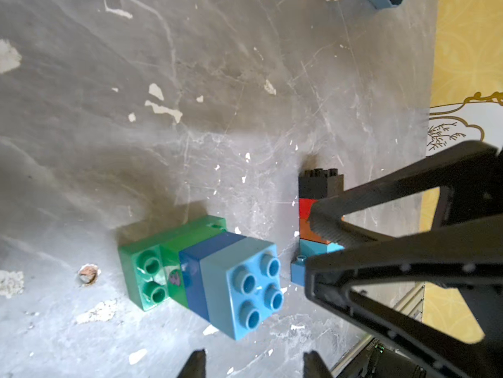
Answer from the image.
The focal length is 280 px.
If the long green studded plastic brick @ (148, 277) were pushed sideways until it fit snugly against the light blue square brick @ (246, 290), which way would it travel in the photo, left or right? right
Reading the image from left to right, which do you come to first, the long green studded plastic brick @ (148, 277) or the light blue square brick @ (246, 290)? the long green studded plastic brick
